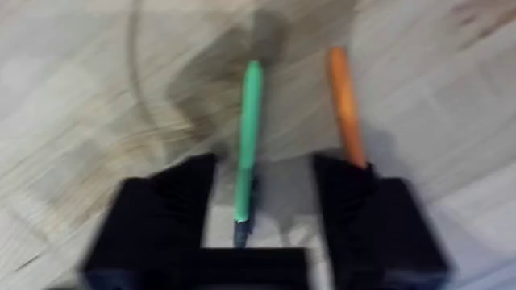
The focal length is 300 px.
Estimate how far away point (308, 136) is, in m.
0.198
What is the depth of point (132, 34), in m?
0.177
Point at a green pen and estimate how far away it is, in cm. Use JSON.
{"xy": [247, 132], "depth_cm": 18.9}
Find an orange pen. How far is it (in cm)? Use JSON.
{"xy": [343, 101], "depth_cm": 18.1}
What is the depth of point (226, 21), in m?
0.173
